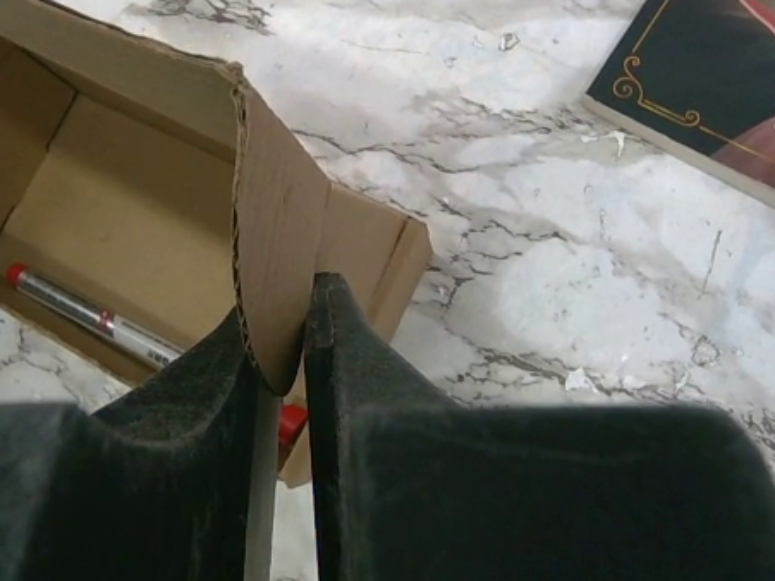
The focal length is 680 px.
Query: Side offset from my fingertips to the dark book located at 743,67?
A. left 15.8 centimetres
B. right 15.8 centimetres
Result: B. right 15.8 centimetres
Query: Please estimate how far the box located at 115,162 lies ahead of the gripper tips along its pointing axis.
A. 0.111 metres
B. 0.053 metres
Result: A. 0.111 metres
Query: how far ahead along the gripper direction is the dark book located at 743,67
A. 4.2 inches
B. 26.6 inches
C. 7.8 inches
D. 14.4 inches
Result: A. 4.2 inches
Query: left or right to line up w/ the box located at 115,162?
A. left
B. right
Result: A. left
